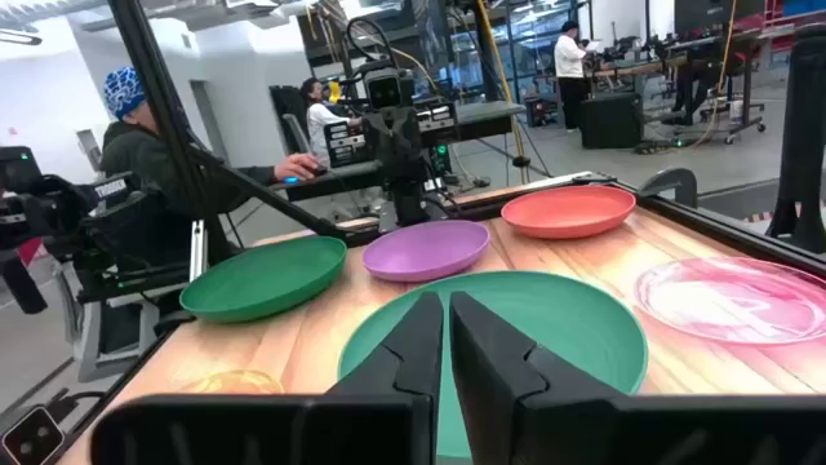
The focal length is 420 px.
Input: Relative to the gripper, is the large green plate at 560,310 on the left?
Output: no
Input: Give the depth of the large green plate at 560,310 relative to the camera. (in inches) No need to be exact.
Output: 17 inches
